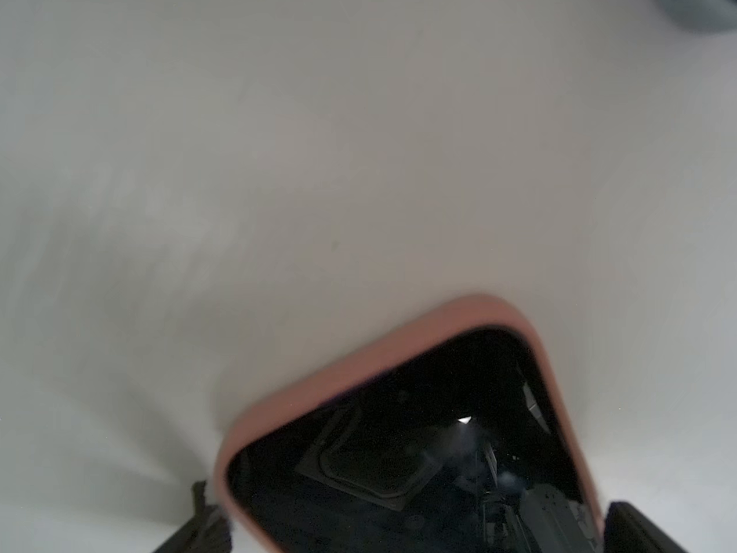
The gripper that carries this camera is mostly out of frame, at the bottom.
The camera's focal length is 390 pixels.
1. how much the gripper must go left-right, up-down and front-back for touching the pink phone seen at (402, 474) in inches? Just the number. Use signs: + is right and up and forward.
(-0.2, +0.6, +0.1)
2. In which direction and by how much should the end effector translate sideways to align with the pink-cased phone seen at (476, 311) in inches? Just the number. Positive means right.
+0.5
3. How far do you have to raise or lower the gripper, in its own frame, to point straight at the pink-cased phone seen at (476, 311) in inches? Just the number. Use signs: + is up.
+2.0
4. How far does the arm still need to advance before the fingertips are even with the pink-cased phone seen at (476, 311) in inches? Just the number.
0.4
